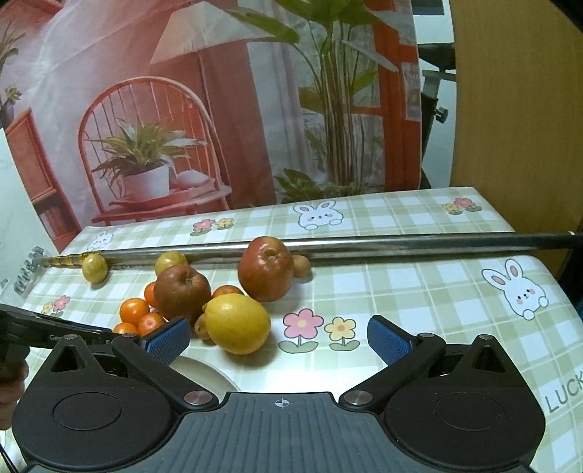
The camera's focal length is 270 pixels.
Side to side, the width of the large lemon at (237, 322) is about 61 mm.
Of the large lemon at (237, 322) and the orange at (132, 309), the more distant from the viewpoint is the orange.
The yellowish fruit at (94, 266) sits 382 mm from the camera.
